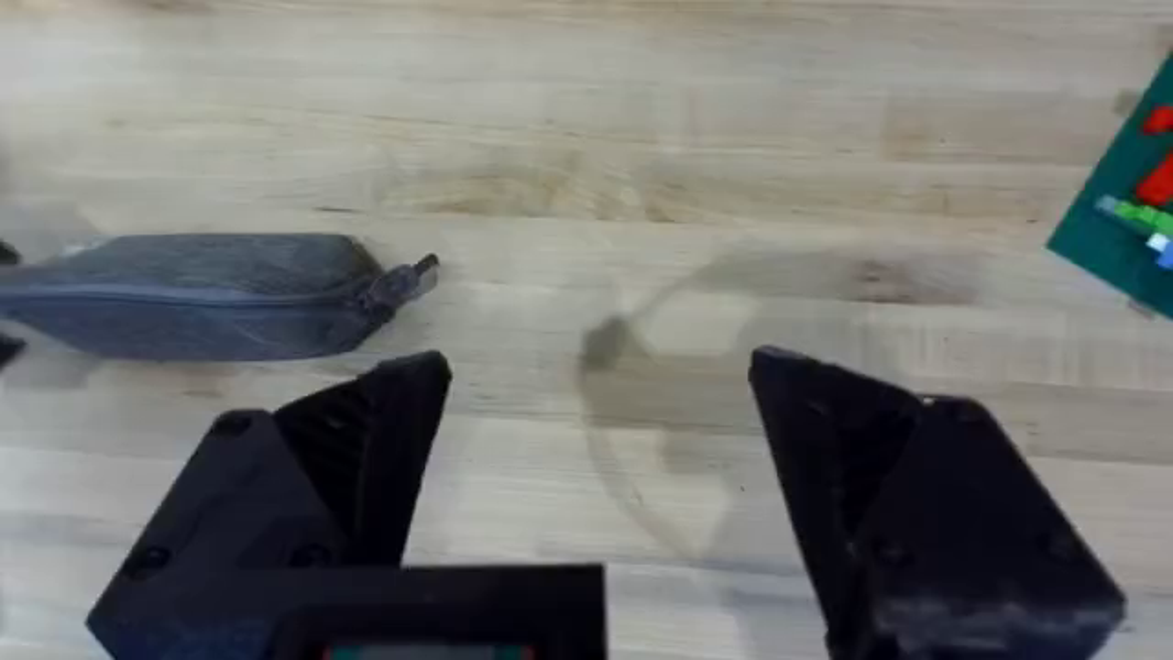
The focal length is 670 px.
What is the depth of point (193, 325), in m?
0.388
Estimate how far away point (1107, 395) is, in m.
0.413
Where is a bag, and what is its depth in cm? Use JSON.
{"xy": [193, 296], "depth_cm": 36.8}
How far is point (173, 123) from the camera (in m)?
0.472
